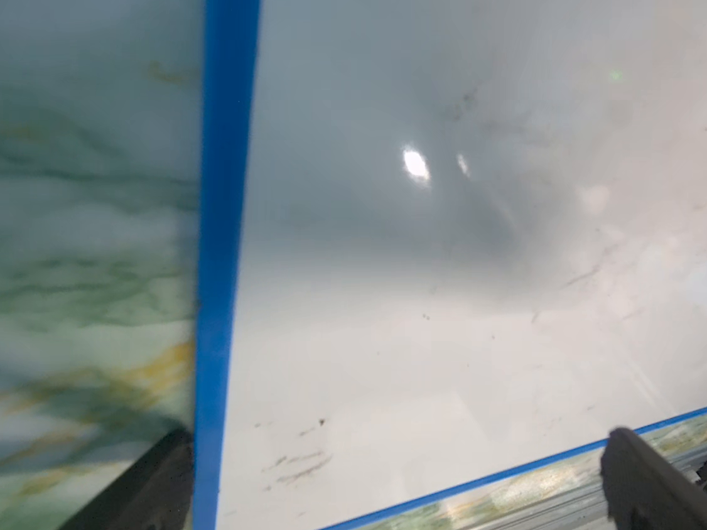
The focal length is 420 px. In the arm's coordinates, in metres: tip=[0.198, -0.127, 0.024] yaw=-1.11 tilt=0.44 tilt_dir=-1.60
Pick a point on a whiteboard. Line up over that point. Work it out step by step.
Whiteboard: pixel (594, 118)
Where the gripper would land: (358, 387)
Error right in the picture ≈ 0.048 m
Error up in the picture ≈ 0.063 m
Picture right, in the arm's axes = (cos(yaw), sin(yaw)) = (cos(-1.11), sin(-1.11)) = (0.445, -0.896)
Picture up, in the arm's axes = (-sin(yaw), cos(yaw)) = (0.896, 0.445)
Move = error right × picture right + error up × picture up = 0.048 × (0.445, -0.896) + 0.063 × (0.896, 0.445) = (0.078, -0.015) m
Goal = tip + move = (0.198, -0.127) + (0.078, -0.015) = (0.276, -0.142) m
Length of the move = √(0.078² + (-0.015)²) = 0.079 m
Lined up before the move (within 0.02 m)? 0.079 ≥ 0.02, so no
